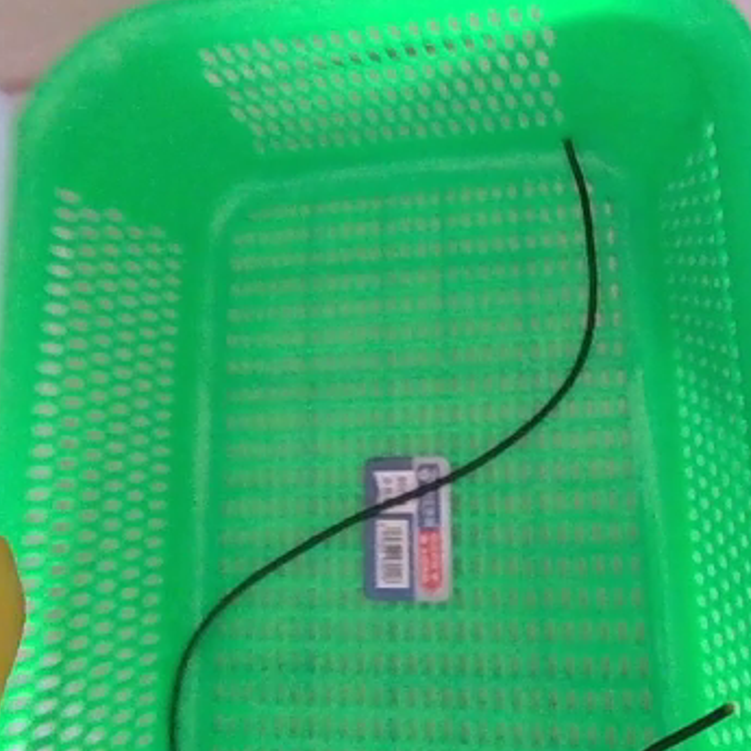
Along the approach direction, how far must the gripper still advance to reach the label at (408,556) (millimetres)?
Roughly 180 millimetres.
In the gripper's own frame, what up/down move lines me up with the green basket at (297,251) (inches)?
It's 3.5 inches down in the gripper's frame.
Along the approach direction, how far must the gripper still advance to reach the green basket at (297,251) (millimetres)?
Roughly 272 millimetres.
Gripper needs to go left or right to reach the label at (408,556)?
Pretty sure it's left.
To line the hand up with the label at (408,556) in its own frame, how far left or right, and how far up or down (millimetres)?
You'd move 12 millimetres left and 176 millimetres down.
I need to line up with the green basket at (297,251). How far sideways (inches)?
2.5 inches left, approximately.
